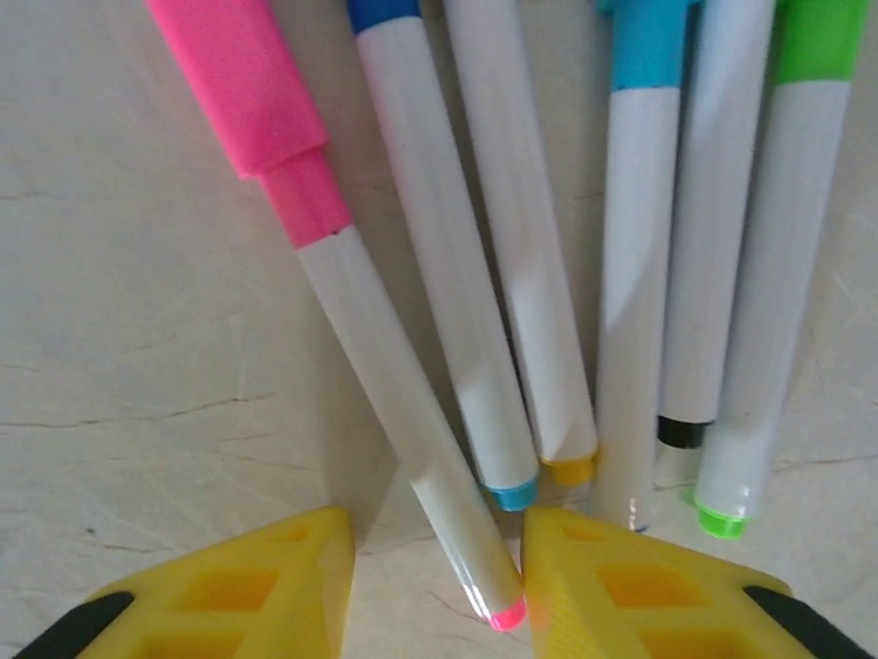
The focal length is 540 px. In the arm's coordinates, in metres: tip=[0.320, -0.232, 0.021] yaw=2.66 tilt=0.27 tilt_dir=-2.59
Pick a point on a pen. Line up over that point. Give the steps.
Pen: at (818, 30)
Spot straight below the gripper: (435, 535)
Offset right in the image: about 0.050 m
Offset up in the image: about 0.078 m
Image right, in the arm's axes = (cos(yaw), sin(yaw)) = (cos(2.66), sin(2.66)) = (-0.886, 0.463)
Image up, in the arm's axes = (-sin(yaw), cos(yaw)) = (-0.463, -0.886)
Move = offset right * image right + offset up * image up = 0.050 * (-0.886, 0.463) + 0.078 * (-0.463, -0.886) = (-0.080, -0.046) m
Goal = tip + move = (0.320, -0.232) + (-0.080, -0.046) = (0.240, -0.278) m
Length of the move = sqrt((-0.080)^2 + (-0.046)^2) = 0.092 m
Lined up before the move (within 0.02 m)? 0.092 >= 0.02, so no
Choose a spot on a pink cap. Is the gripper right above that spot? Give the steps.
Pink cap: at (229, 51)
Spot straight below the gripper: (435, 535)
Offset right in the image: about -0.025 m
Offset up in the image: about 0.074 m
Image right, in the arm's axes = (cos(yaw), sin(yaw)) = (cos(2.66), sin(2.66)) = (-0.886, 0.463)
Image up, in the arm's axes = (-sin(yaw), cos(yaw)) = (-0.463, -0.886)
Move = offset right * image right + offset up * image up = -0.025 * (-0.886, 0.463) + 0.074 * (-0.463, -0.886) = (-0.012, -0.077) m
Goal = tip + move = (0.320, -0.232) + (-0.012, -0.077) = (0.308, -0.309) m
Length of the move = sqrt((-0.012)^2 + (-0.077)^2) = 0.078 m
Lined up (within 0.02 m)? 0.078 >= 0.02, so no
